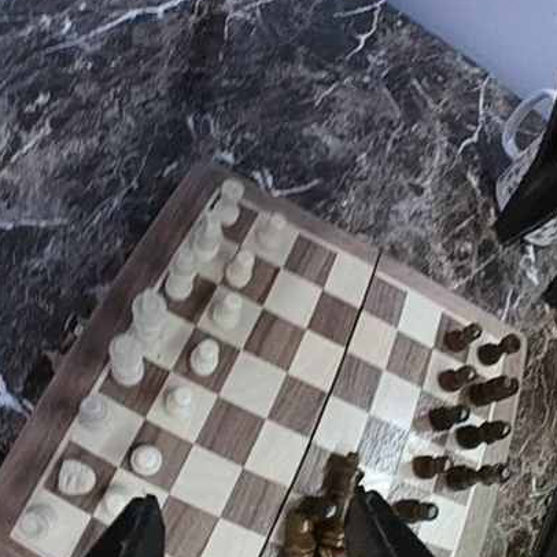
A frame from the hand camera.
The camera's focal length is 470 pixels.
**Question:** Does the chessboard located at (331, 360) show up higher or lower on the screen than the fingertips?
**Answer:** higher

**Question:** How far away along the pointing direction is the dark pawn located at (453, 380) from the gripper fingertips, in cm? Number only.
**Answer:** 16.1

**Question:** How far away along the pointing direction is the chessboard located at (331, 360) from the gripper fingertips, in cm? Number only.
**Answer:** 17.0

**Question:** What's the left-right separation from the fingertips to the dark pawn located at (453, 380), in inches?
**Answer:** right 5.1

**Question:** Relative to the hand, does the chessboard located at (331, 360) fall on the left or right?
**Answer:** right

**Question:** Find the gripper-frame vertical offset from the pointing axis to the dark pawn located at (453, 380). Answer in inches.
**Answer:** down 3.6

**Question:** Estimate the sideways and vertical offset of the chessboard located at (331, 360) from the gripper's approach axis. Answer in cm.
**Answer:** right 4.9, then down 7.7

